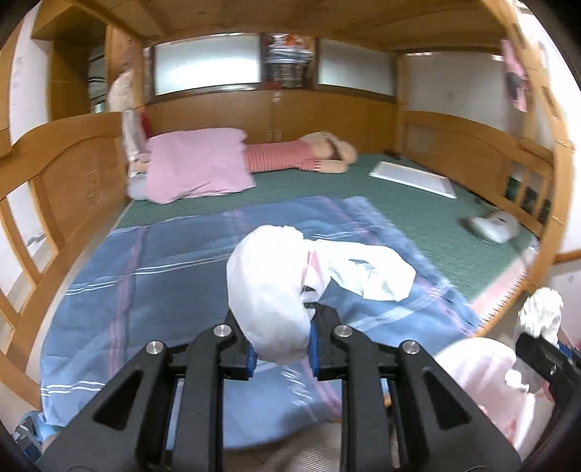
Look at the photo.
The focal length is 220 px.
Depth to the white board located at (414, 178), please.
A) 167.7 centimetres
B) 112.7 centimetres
B
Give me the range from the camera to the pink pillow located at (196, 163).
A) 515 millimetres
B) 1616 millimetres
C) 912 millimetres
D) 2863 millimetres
C
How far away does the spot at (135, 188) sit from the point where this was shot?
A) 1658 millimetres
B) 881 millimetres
B
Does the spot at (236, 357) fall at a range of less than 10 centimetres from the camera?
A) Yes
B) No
A
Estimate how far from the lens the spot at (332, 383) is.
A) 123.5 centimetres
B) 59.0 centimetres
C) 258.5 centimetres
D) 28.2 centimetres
D
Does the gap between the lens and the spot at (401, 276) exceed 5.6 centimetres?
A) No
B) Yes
B
